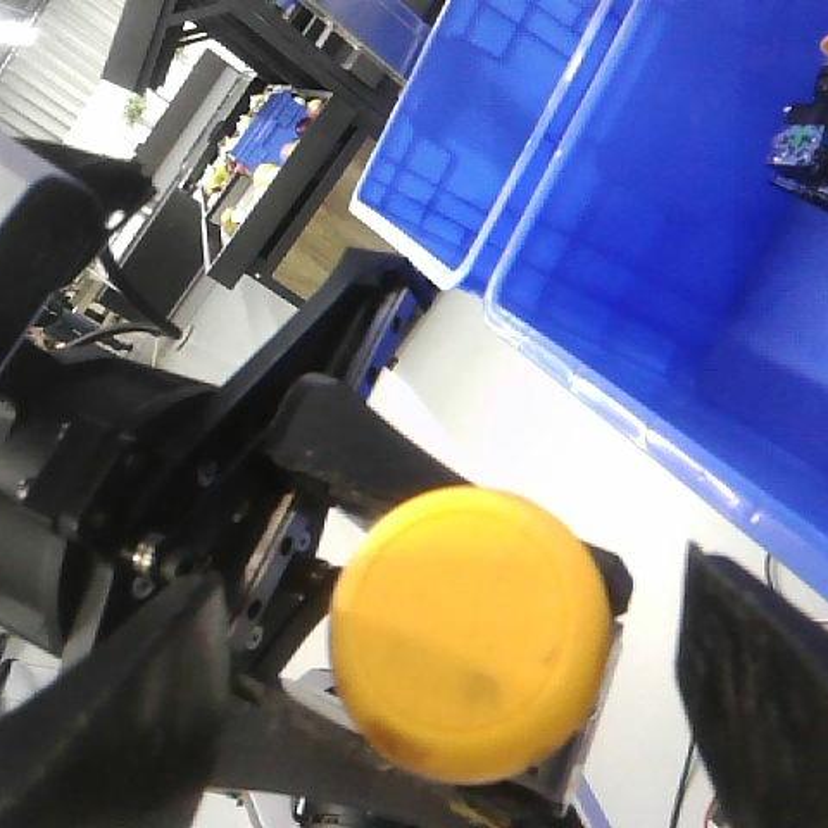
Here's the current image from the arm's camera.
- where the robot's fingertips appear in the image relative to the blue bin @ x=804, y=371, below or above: Below.
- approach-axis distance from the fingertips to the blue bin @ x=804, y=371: 37 cm.
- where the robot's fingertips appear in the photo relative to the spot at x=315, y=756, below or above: Above.
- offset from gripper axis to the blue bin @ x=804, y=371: 21 cm to the right / 9 cm down.
